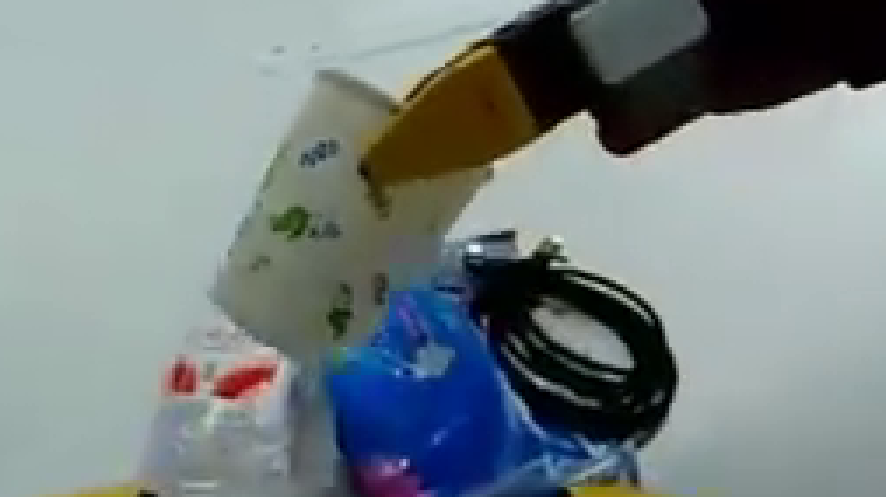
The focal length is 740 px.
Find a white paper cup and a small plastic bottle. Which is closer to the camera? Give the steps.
White paper cup: pixel (309, 243), depth ~ 21.1 cm
Small plastic bottle: pixel (225, 456), depth ~ 25.3 cm
Compare the depths: 21.1 < 25.3
Answer: white paper cup
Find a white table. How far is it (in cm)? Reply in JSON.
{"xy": [54, 92], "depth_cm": 58.7}
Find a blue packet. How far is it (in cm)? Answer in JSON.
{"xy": [439, 421], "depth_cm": 28.7}
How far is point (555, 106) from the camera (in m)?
0.178
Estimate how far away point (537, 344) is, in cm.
33.2
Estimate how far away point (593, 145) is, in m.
0.525
